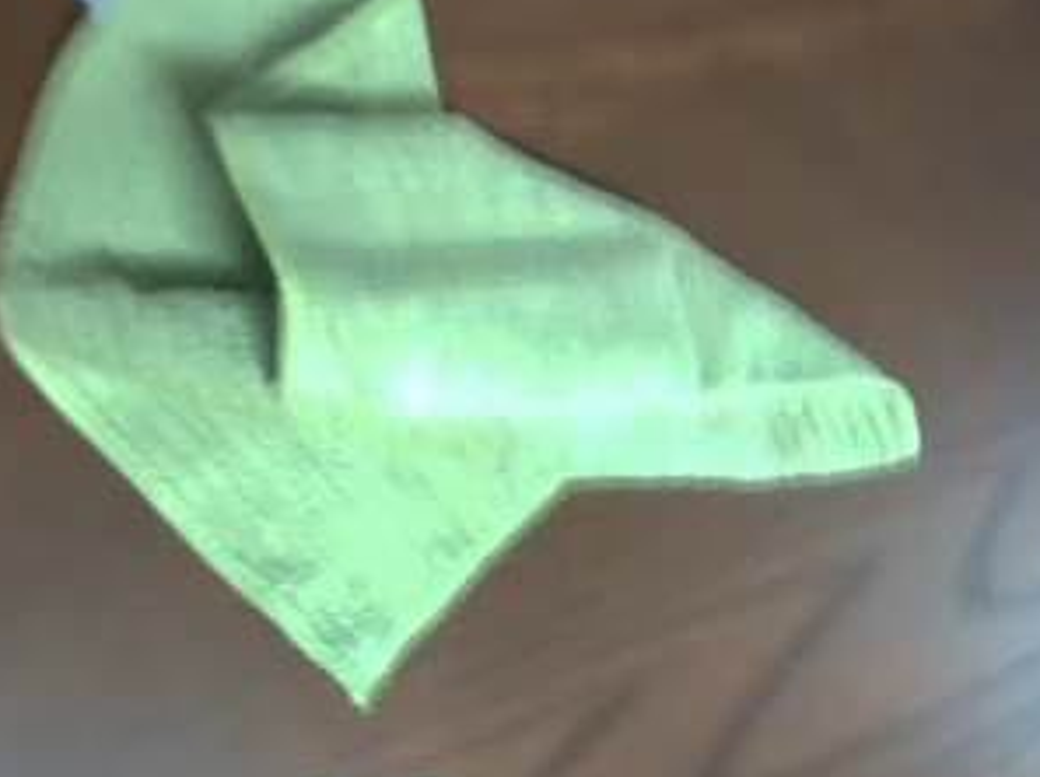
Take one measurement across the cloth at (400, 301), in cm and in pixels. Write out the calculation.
Physical size ≈ 15.4 cm
Endpoints: (193, 545), (524, 156)
Size in pixels = √((524 − 193)² + (545 − 156)²) = 511 px
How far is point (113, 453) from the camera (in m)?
0.313
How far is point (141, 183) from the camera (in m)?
0.325
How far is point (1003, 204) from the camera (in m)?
0.454
